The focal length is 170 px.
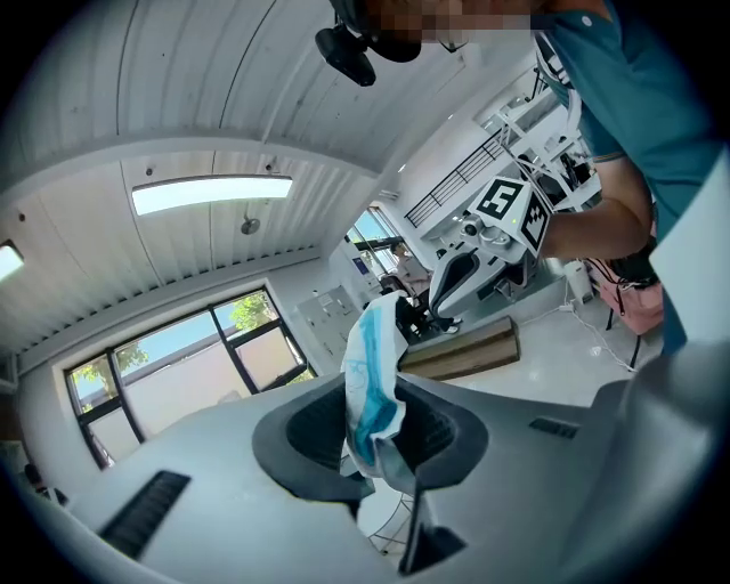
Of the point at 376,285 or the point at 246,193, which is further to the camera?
the point at 376,285

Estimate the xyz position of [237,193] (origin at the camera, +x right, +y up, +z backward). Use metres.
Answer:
(-1.095, 0.822, -1.172)

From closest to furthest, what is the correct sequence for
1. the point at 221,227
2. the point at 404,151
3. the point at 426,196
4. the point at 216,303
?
the point at 221,227 < the point at 404,151 < the point at 216,303 < the point at 426,196

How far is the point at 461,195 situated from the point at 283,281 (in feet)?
29.56

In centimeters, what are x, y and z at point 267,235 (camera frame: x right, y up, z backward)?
(-159.2, 86.7, -252.9)

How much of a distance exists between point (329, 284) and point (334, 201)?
1766mm

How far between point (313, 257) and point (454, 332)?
3235 mm

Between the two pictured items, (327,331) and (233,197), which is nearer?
(233,197)

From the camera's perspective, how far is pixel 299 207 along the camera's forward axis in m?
2.42

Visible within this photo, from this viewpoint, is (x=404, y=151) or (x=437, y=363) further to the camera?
(x=437, y=363)

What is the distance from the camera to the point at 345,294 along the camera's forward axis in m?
3.23

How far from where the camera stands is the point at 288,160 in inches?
62.25

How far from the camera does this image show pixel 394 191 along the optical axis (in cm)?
924.2

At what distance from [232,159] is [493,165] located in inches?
392.40

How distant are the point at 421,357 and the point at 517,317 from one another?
166.8cm

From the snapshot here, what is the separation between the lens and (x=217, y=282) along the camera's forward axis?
87.85 inches

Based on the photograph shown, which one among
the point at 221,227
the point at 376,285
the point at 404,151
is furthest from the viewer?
the point at 376,285

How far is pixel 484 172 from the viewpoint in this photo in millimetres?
6406

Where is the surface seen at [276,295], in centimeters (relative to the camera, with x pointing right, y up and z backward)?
(-159.9, -13.5, -291.2)

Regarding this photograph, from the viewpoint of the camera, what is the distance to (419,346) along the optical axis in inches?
128.80

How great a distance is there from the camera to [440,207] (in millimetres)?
8248

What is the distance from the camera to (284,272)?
3.23 metres

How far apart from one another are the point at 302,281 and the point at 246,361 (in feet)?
5.97
